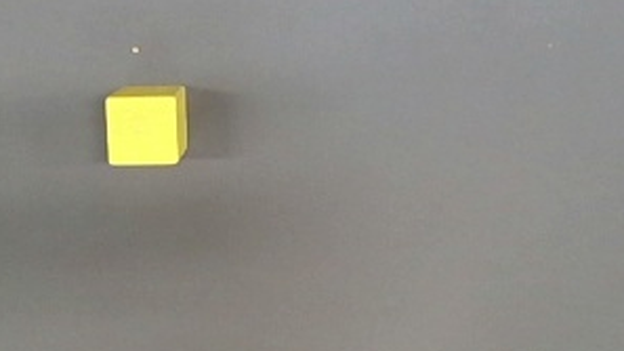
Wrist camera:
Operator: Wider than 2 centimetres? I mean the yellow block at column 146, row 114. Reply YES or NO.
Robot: YES.
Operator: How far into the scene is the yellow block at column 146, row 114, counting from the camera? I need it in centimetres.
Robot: It's about 55.9 centimetres away.
